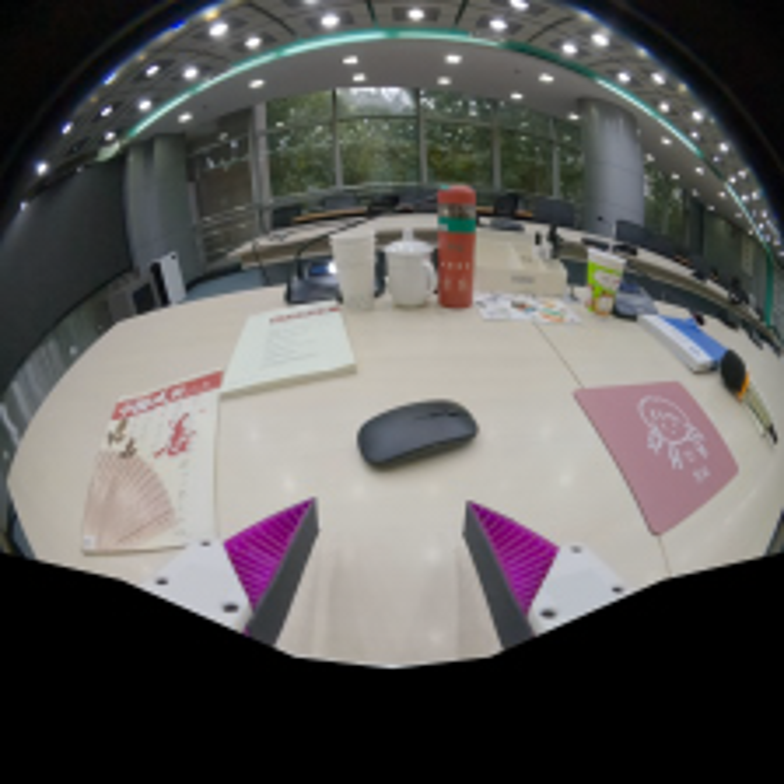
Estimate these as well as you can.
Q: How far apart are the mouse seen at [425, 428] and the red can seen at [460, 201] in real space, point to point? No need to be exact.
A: The distance is about 38 centimetres.
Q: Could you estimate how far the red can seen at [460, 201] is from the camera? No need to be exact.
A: The camera is 42 centimetres from the red can seen at [460, 201].
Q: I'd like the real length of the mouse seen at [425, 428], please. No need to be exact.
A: 10 centimetres or so.
